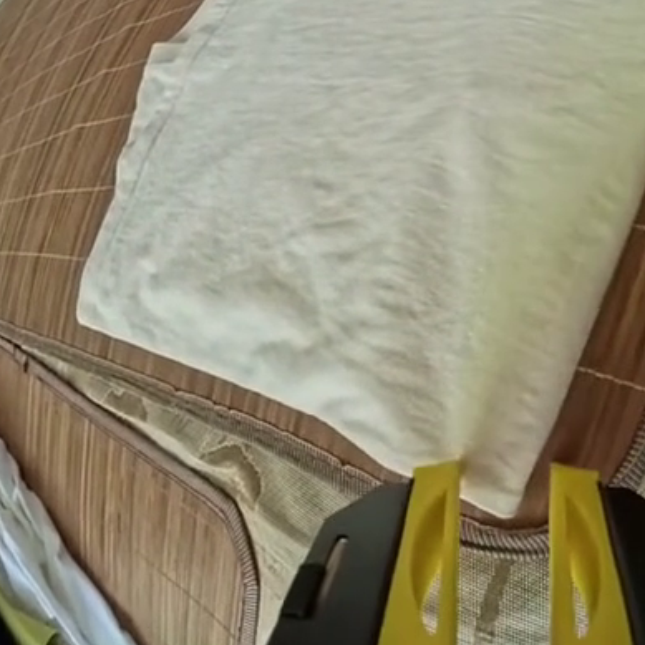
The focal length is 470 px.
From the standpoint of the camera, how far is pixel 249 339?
0.36m

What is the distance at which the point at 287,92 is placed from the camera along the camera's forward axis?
39.6 centimetres

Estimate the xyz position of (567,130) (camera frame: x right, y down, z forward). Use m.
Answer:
(0.122, -0.115, 0.235)

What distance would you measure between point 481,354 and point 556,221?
8.1cm

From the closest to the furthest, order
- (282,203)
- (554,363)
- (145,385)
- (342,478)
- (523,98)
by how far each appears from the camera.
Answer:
(554,363)
(523,98)
(342,478)
(282,203)
(145,385)

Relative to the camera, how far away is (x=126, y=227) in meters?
0.49

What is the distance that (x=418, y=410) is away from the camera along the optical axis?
0.25 metres

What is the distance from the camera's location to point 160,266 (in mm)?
448

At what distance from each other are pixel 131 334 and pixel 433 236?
32.1 cm

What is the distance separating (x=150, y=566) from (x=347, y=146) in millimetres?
426

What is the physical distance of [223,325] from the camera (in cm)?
38.5

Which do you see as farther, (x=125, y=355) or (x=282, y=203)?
(x=125, y=355)

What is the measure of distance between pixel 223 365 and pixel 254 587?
0.18m

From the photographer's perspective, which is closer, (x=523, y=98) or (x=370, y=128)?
(x=523, y=98)

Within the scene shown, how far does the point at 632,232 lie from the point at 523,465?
141 mm

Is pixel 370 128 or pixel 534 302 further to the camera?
pixel 370 128

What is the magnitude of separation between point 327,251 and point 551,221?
148mm

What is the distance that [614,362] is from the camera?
0.700 feet

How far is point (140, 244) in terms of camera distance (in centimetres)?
47.0

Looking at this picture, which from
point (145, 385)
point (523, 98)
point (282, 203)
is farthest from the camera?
point (145, 385)

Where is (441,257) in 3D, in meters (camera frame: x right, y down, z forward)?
(0.065, -0.038, 0.266)

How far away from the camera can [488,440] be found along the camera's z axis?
22.7cm

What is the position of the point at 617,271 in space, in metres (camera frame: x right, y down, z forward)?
(0.150, -0.036, 0.220)
